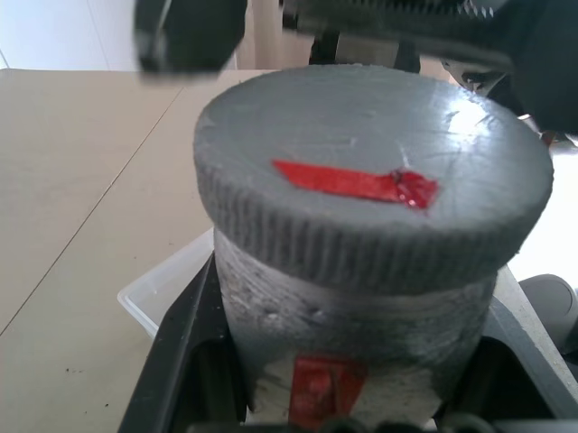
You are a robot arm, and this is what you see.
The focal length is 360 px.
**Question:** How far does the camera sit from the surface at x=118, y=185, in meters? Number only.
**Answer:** 0.399

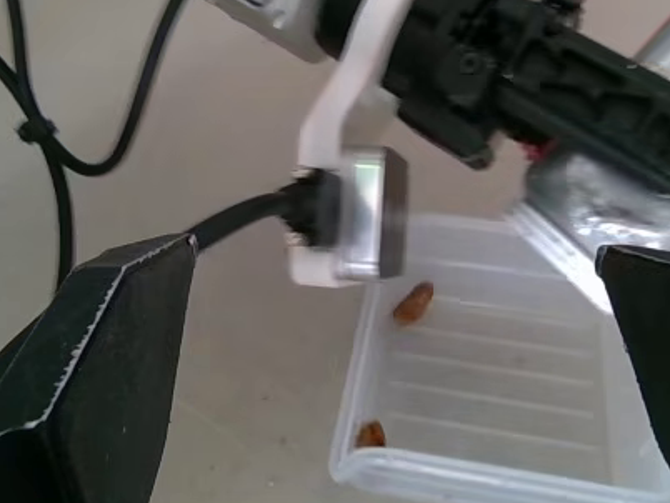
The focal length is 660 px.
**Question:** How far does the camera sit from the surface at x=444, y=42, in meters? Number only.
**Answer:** 0.176

